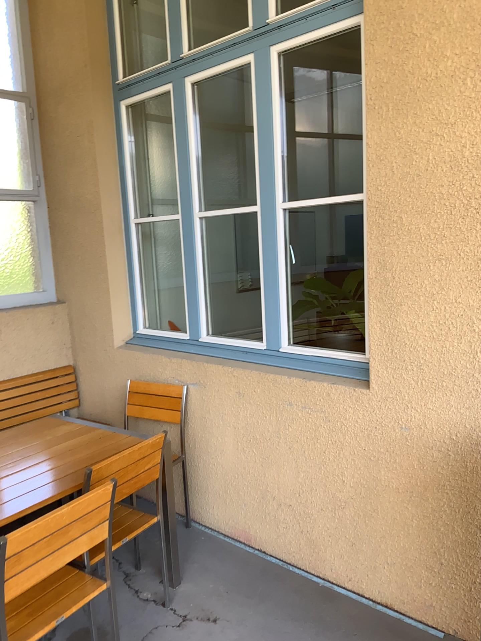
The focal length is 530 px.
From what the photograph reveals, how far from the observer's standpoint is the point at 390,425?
225 centimetres

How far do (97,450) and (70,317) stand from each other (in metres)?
1.71

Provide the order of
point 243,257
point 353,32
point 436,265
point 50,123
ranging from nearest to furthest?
point 436,265 < point 353,32 < point 50,123 < point 243,257

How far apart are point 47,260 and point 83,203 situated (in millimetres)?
558

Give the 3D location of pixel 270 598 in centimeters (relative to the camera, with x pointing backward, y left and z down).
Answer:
(-247, -14, 132)

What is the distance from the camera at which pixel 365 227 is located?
7.41ft

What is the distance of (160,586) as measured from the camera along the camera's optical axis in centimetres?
257

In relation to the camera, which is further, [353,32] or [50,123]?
[50,123]

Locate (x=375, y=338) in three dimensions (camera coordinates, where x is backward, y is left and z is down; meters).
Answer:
(-2.25, -0.57, 0.10)

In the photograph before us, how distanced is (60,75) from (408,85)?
2518 mm

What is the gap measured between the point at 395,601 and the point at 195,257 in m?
1.99

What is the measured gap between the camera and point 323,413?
2.48m

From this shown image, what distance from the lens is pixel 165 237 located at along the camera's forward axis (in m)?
4.03

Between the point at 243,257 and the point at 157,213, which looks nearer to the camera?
the point at 157,213

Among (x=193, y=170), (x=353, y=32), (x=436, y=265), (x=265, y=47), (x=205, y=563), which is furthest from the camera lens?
(x=193, y=170)

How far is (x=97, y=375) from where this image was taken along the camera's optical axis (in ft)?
12.3

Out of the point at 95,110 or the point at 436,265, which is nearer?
the point at 436,265

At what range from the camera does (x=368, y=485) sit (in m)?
2.37

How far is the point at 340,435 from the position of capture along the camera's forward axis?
243 centimetres

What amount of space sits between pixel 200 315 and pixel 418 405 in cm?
148

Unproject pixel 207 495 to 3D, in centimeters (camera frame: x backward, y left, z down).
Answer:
(-312, 18, 107)

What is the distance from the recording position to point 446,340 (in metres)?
2.03

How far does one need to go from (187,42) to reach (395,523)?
104 inches
